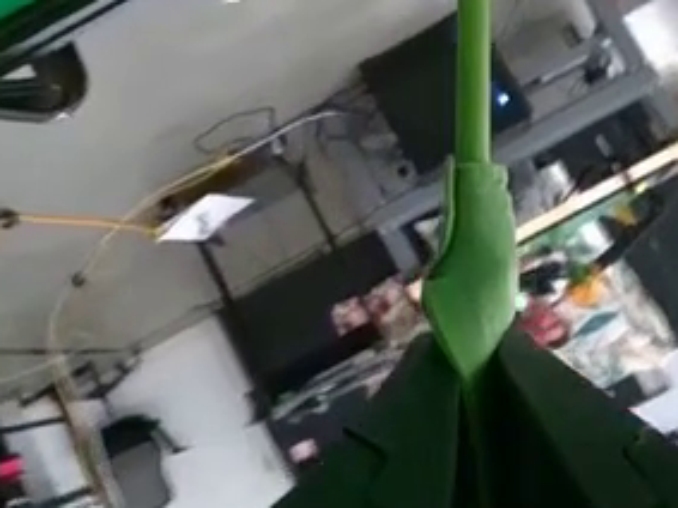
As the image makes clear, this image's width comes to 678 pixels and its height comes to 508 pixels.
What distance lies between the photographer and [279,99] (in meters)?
2.85

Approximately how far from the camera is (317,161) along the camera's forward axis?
3354 mm

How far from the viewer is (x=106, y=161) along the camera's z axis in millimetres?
2688

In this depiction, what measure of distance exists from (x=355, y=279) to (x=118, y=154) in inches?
47.63

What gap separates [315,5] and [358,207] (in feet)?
3.62

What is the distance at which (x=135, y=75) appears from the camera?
2.27m

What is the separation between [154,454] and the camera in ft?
14.98

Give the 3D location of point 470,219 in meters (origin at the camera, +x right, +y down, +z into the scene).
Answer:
(0.017, -0.005, 0.099)

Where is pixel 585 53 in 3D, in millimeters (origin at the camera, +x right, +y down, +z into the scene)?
(950, -771, 2930)

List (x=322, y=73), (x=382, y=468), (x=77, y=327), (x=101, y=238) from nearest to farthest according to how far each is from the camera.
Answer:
(x=382, y=468) → (x=322, y=73) → (x=101, y=238) → (x=77, y=327)

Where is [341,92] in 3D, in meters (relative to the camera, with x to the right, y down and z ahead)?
(0.011, -0.632, 3.027)

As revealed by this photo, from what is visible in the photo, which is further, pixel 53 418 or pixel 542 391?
pixel 53 418

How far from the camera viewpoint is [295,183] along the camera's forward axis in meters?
3.54

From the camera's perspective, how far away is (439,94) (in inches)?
109.96

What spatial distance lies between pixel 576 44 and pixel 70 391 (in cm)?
339.9

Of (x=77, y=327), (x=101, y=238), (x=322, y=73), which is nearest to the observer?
(x=322, y=73)

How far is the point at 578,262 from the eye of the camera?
340.3 centimetres

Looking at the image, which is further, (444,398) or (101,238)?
(101,238)

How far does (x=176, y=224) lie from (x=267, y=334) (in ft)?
2.31

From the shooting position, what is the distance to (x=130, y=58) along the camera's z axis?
7.131ft

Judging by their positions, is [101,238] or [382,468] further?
[101,238]

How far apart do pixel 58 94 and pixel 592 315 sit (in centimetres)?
332.6
